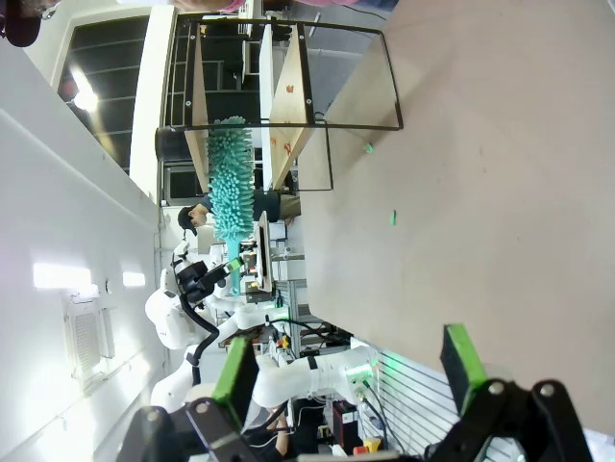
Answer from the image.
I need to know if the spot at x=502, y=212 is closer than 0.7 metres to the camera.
Yes
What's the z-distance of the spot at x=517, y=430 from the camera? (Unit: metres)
That's 0.076 metres.
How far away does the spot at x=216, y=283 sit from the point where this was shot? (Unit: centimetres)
80.3 centimetres from the camera.
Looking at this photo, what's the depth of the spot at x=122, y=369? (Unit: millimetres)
Somewhere near 3511 millimetres.
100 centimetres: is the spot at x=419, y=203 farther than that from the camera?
No
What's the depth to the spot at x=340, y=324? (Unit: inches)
I'd estimate 36.2 inches.
